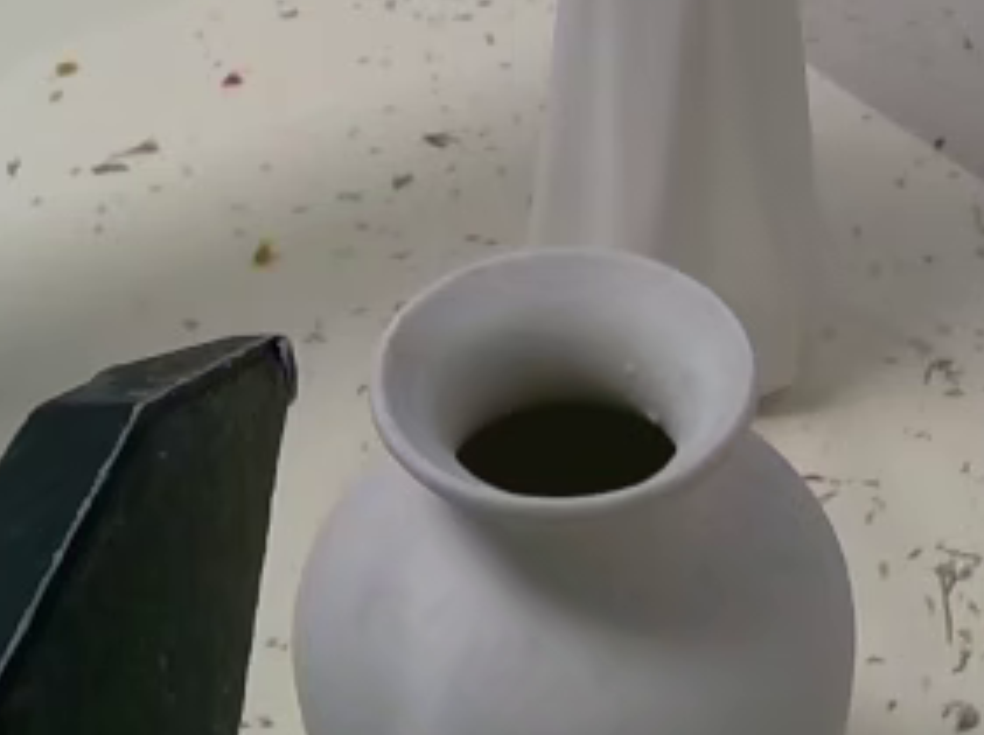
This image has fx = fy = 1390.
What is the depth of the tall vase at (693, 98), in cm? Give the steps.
Real size ~ 6.0 cm
Edges: (548, 98), (807, 98)
Size in pixels = 807 - 548 = 259 px
Distance from the camera = focal length * real size / size in pixels = 1390 * 6.0 / 259 = 32.2 cm
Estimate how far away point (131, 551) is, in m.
0.072
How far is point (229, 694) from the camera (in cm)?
8.9
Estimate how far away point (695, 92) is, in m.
0.300
